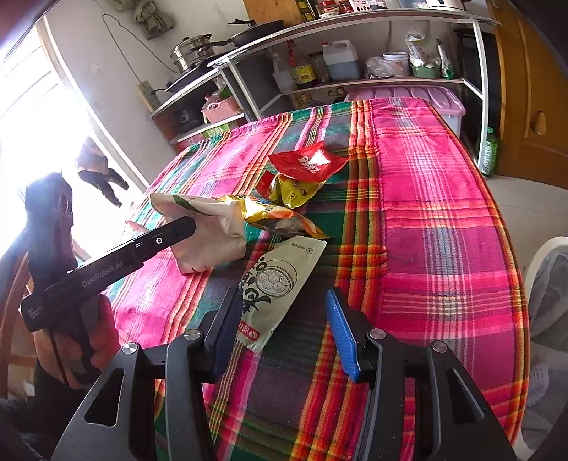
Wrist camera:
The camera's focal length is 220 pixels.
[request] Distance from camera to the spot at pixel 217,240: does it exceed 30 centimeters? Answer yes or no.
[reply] no
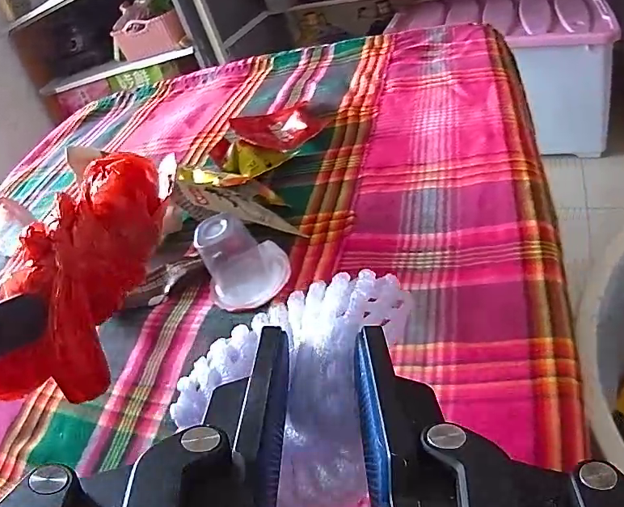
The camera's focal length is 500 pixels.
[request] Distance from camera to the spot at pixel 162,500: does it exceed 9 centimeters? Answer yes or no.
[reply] no
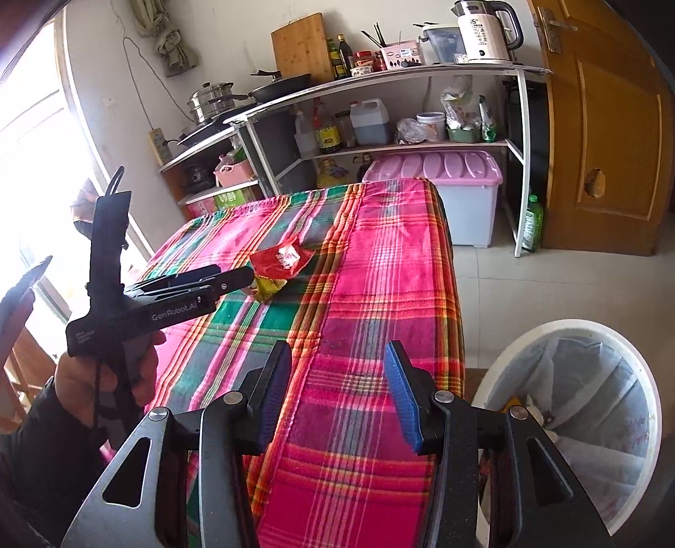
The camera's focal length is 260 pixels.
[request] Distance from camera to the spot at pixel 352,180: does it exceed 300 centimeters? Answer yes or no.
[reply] no
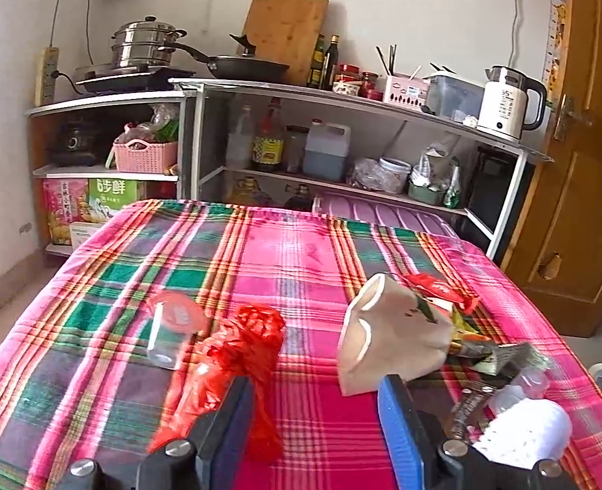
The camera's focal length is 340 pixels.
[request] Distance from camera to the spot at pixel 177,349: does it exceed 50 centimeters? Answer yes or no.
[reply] no
